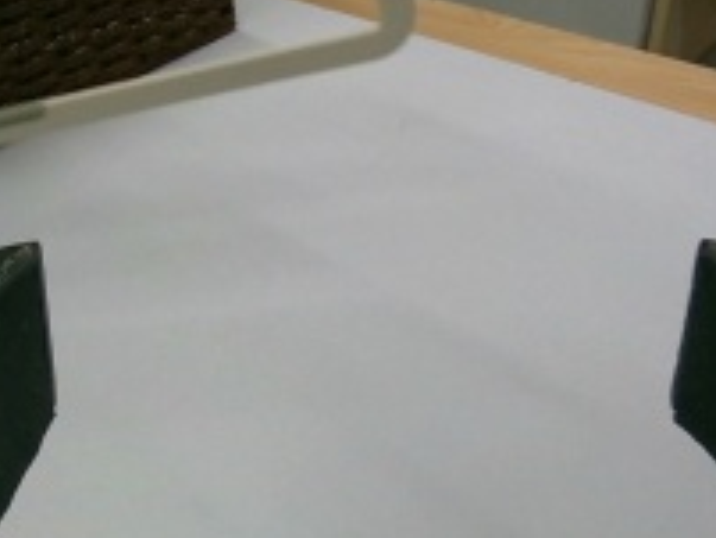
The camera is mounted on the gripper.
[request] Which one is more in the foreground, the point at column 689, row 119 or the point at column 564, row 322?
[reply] the point at column 564, row 322
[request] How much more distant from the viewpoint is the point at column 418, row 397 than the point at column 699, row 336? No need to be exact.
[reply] 19 centimeters
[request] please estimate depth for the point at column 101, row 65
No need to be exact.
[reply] 46 centimeters
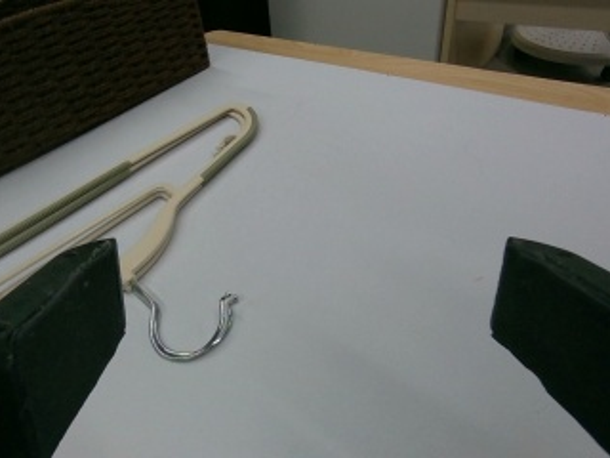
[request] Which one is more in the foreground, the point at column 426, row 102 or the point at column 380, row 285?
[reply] the point at column 380, row 285
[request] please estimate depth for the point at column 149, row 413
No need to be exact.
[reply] 20 centimeters
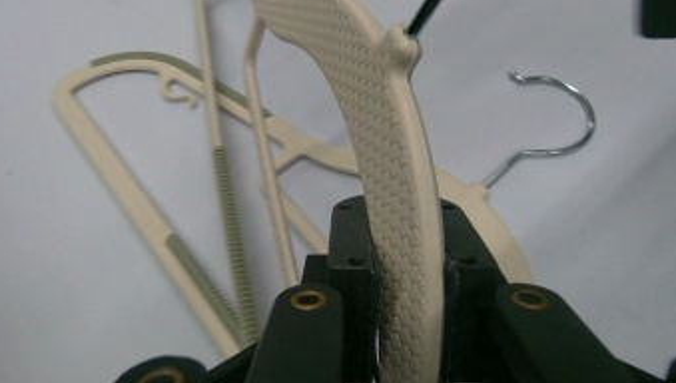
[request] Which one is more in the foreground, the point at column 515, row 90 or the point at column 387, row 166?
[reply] the point at column 387, row 166
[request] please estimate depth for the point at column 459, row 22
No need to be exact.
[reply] 25 centimeters
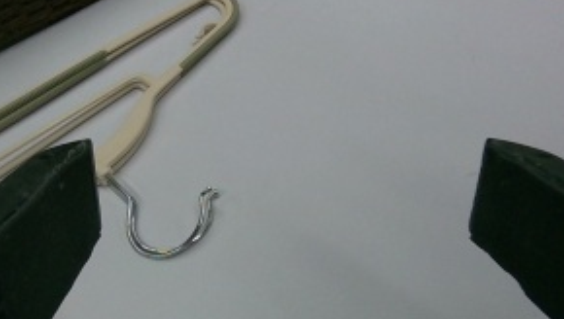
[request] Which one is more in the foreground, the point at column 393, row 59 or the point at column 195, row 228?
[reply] the point at column 195, row 228
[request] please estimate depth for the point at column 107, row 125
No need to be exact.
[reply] 30 centimeters
